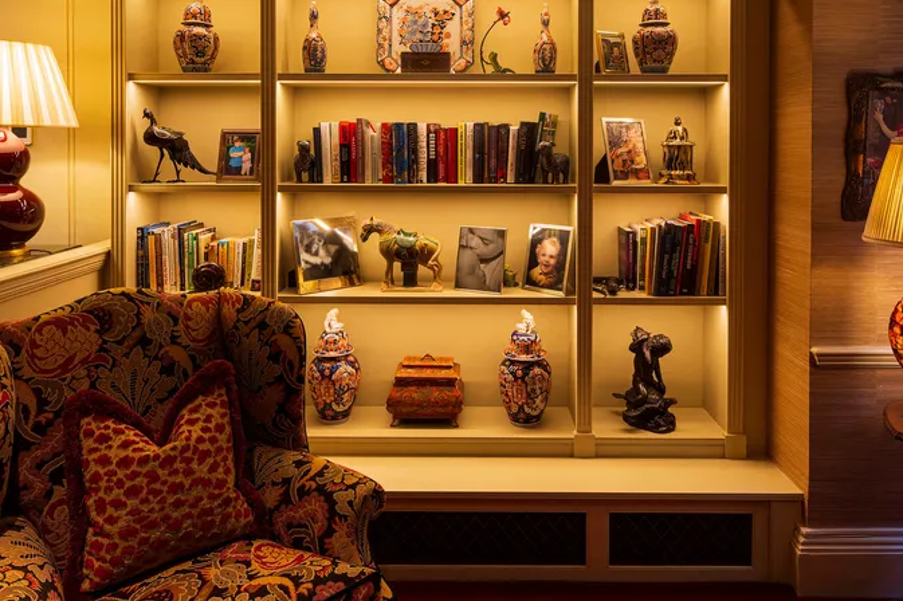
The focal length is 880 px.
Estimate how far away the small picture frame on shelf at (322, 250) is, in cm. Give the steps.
Endpoints: (323, 218), (329, 290)
Physical size ≈ 27.5 cm
Apparent size = √((329 - 323)² + (290 - 218)²) = 72 px
Distance from the camera = focal length × physical size / apparent size = 880 × 27.5 / 72 = 336.1 cm
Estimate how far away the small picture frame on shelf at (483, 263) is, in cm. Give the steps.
Endpoints: (481, 226), (481, 291)
Physical size ≈ 24.9 cm
Apparent size = 291 - 226 = 65 px
Distance from the camera = focal length × physical size / apparent size = 880 × 24.9 / 65 = 337.1 cm
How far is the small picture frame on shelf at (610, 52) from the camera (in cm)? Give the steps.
Endpoints: (612, 31), (612, 73)
Physical size ≈ 15.9 cm
Apparent size = 73 - 31 = 42 px
Distance from the camera = focal length × physical size / apparent size = 880 × 15.9 / 42 = 333.1 cm
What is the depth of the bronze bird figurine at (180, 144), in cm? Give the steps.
Endpoints: (153, 112), (153, 181)
Physical size ≈ 25.6 cm
Apparent size = 181 - 112 = 69 px
Distance from the camera = focal length × physical size / apparent size = 880 × 25.6 / 69 = 326.5 cm
